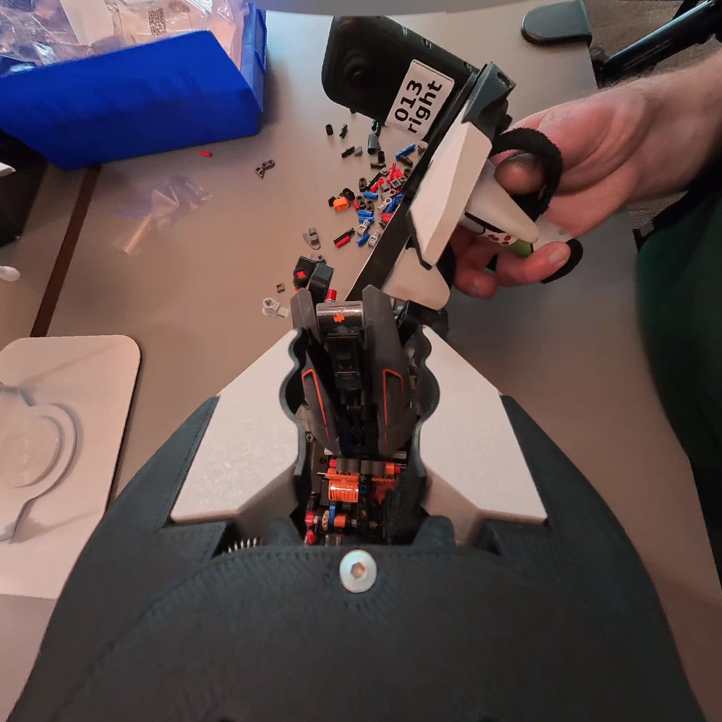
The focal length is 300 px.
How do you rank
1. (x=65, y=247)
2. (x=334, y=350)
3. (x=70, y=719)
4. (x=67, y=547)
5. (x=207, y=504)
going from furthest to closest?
(x=65, y=247) → (x=67, y=547) → (x=334, y=350) → (x=207, y=504) → (x=70, y=719)

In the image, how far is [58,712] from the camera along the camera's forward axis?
0.128 feet

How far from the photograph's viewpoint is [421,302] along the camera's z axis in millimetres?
194

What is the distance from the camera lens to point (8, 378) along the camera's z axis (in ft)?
1.014

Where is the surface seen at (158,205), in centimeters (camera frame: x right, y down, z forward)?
(-23.4, -18.0, 35.0)

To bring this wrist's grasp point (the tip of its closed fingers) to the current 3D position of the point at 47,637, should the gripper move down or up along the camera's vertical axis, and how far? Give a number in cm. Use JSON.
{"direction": "down", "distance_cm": 5.7}

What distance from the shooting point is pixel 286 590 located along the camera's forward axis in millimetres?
47

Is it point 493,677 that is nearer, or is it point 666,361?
point 493,677

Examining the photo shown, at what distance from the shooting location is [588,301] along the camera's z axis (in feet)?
0.850

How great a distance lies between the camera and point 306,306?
0.145 metres

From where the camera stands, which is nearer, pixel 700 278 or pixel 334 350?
pixel 334 350

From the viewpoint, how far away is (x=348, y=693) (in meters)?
0.038

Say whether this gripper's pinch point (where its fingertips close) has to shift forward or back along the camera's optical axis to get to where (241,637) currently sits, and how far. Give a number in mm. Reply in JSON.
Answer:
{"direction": "back", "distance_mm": 109}

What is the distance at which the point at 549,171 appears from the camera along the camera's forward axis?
14.2 centimetres

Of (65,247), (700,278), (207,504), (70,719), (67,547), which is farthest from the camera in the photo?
(65,247)

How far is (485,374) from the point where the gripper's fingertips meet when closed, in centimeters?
14.8

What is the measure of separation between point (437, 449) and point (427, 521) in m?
0.018

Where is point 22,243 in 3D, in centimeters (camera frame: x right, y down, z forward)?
(-40.7, -14.1, 36.5)

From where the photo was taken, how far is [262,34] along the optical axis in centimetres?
36.3

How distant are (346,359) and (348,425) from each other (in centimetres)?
4.7

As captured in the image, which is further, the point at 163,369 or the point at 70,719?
the point at 163,369

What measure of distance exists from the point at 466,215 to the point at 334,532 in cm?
22.2

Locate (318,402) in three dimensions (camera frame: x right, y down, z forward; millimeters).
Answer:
(-23, 23, 165)

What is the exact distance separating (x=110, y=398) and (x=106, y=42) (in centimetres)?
32.6

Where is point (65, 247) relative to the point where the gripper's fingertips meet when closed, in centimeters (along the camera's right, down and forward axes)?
(-34.5, -11.7, 20.2)

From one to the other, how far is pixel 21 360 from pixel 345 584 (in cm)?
43.9

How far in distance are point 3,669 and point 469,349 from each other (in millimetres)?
453
